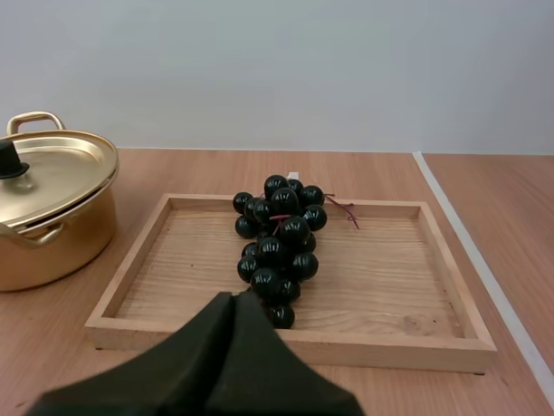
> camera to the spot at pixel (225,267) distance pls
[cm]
Its depth is about 29.3 centimeters.
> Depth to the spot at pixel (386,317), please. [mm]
Somewhere near 250 millimeters.
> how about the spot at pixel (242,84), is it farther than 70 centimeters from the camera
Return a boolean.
False
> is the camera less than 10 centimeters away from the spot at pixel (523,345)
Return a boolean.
False
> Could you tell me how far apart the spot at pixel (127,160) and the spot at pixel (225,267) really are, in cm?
Close to 26.2 centimeters.
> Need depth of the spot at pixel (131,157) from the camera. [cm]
Maybe 47.6 centimeters.
